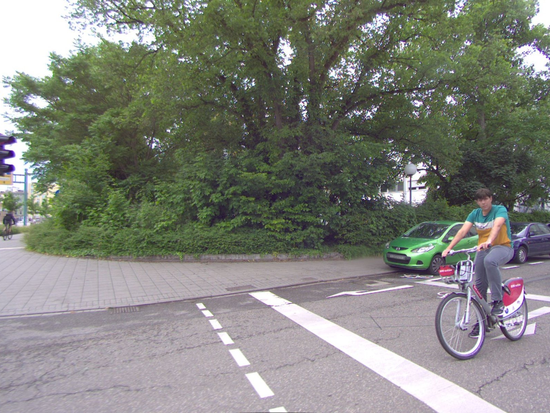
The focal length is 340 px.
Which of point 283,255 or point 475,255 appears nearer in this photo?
point 475,255

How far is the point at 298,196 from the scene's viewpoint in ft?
41.7

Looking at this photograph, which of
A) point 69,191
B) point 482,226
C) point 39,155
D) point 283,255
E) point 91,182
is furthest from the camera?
point 39,155

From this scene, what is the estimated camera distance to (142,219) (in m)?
12.4

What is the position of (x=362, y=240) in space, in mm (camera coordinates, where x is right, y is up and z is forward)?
(3390, -1245, 13065)

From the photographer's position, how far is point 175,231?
11.6m

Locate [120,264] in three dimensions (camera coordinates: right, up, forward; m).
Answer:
(-4.31, -1.55, 9.47)

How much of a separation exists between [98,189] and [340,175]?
394 inches

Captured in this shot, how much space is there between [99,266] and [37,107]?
17.1 m

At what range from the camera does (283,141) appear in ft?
42.8

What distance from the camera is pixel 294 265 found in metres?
9.74

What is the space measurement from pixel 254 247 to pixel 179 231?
260 cm

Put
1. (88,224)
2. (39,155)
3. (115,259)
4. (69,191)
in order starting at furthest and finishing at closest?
(39,155), (69,191), (88,224), (115,259)

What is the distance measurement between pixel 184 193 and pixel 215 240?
2730 mm

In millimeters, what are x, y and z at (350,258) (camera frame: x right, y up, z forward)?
(2476, -1648, 11013)

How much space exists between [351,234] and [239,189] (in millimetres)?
4583

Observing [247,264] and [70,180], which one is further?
[70,180]

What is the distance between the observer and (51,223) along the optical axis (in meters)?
13.3

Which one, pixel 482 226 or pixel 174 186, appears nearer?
pixel 482 226

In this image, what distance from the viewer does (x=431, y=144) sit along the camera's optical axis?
16.3m

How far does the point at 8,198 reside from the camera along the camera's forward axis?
121 feet

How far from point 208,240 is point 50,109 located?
55.4 ft

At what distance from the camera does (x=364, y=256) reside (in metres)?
11.8
